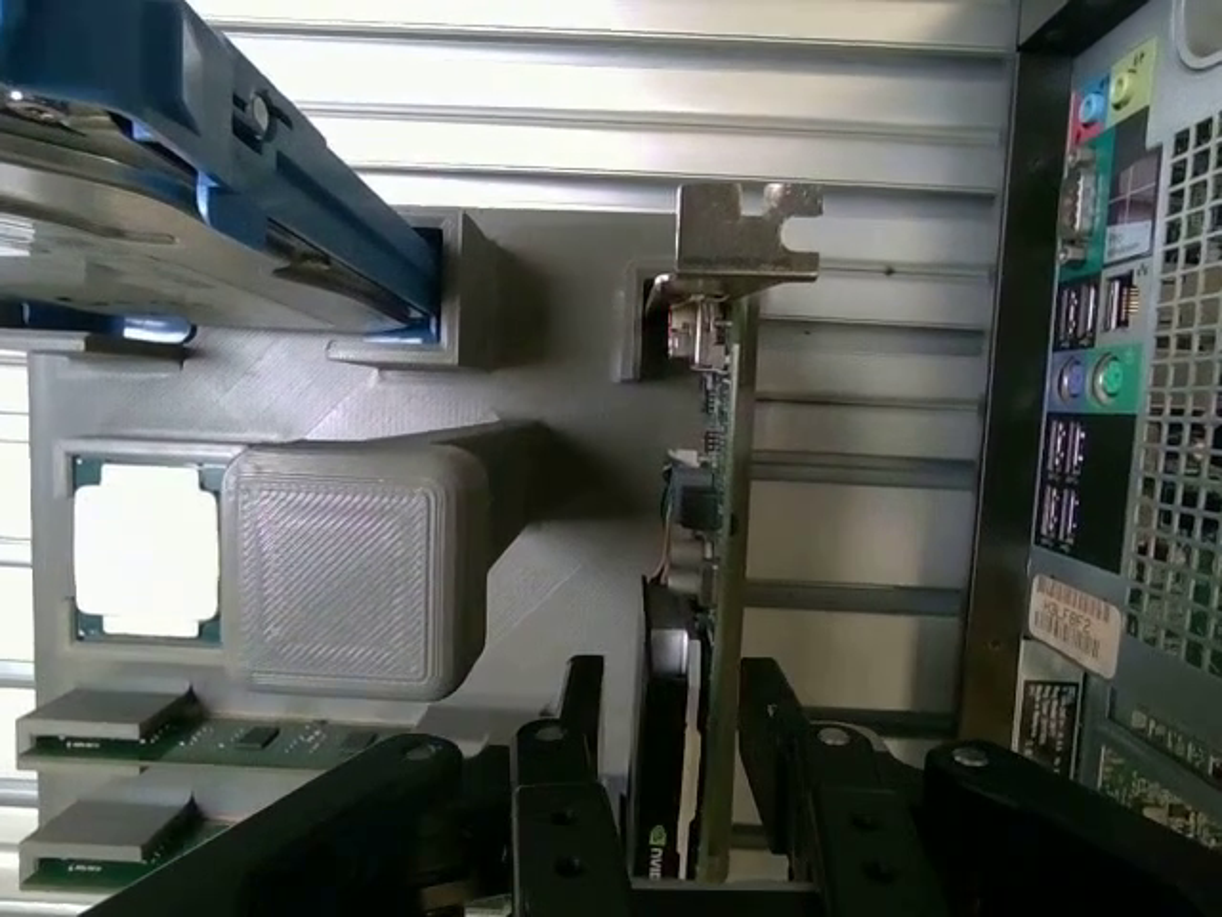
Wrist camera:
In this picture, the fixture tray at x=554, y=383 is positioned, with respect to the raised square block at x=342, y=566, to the right.
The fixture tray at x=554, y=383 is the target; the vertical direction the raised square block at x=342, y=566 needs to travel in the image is up.
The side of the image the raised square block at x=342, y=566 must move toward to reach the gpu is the right.
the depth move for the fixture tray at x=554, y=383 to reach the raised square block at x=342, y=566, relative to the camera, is closer
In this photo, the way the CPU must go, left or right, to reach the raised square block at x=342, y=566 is right.
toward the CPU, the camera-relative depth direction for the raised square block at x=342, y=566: farther
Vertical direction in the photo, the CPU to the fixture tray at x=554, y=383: up.
